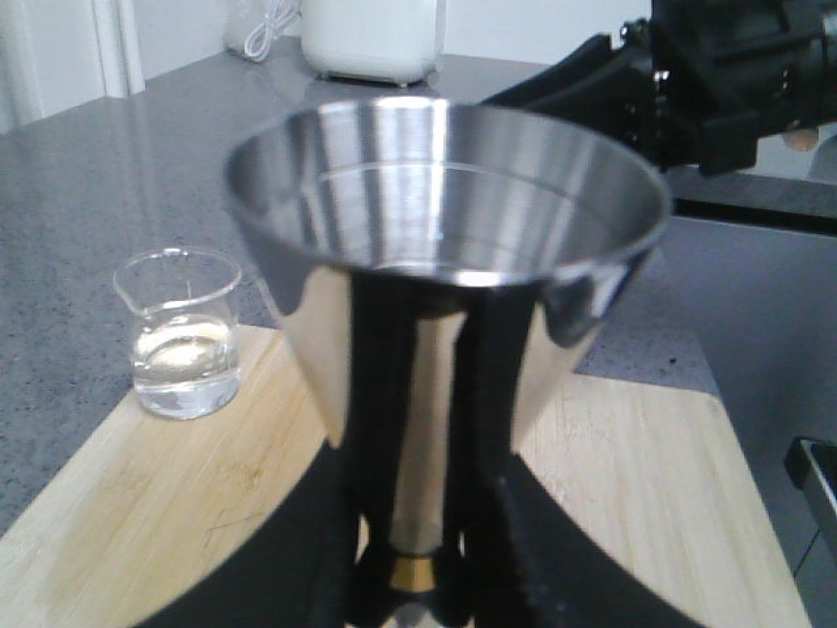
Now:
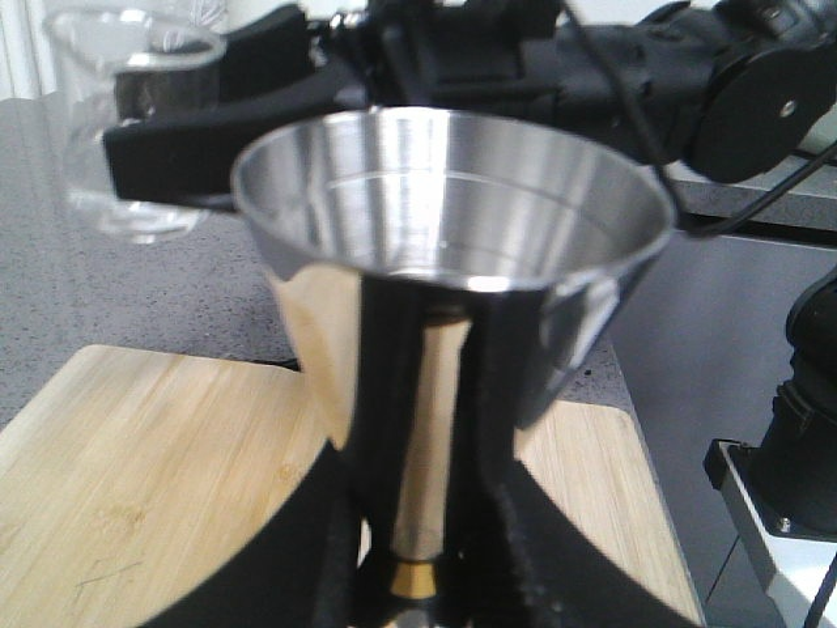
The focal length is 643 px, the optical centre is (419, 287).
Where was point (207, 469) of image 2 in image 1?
[314, 433]
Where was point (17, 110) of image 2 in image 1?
[109, 108]
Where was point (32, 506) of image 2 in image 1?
[160, 460]
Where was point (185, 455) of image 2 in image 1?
[293, 421]
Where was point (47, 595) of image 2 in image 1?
[181, 539]
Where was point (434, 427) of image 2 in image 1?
moved
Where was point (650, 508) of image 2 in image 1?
[746, 489]
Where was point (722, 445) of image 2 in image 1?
[804, 443]
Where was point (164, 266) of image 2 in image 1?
hidden
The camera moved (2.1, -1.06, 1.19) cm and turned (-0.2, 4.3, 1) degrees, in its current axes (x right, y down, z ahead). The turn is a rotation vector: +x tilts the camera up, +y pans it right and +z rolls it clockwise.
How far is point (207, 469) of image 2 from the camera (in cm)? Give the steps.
In image 1: (314, 433)
Lens distortion: small
With the camera's turn undone = (314, 433) rotated by (0.2, -4.3, -1) degrees = (266, 435)
Parallax in x = 266 - 207 = 59 px
Pixels from centre = 266 - 419 = -153 px
Depth = (focal length * move right - pixels from centre * move ahead) / parallax = (643 * 2.1 - (-153) * 1.19) / 59 = (1350.3 - (-182.07)) / 59 = 1532.37 / 59 = 26.0 cm
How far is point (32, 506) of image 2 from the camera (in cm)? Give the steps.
In image 1: (160, 460)
Lens distortion: small
With the camera's turn undone = (160, 460) rotated by (0.2, -4.3, -1) degrees = (106, 468)
Parallax in x = 106 - 32 = 74 px
Pixels from centre = 106 - 419 = -313 px
Depth = (focal length * move right - pixels from centre * move ahead) / parallax = (643 * 2.1 - (-313) * 1.19) / 74 = (1350.3 - (-372.47)) / 74 = 1722.77 / 74 = 23.3 cm
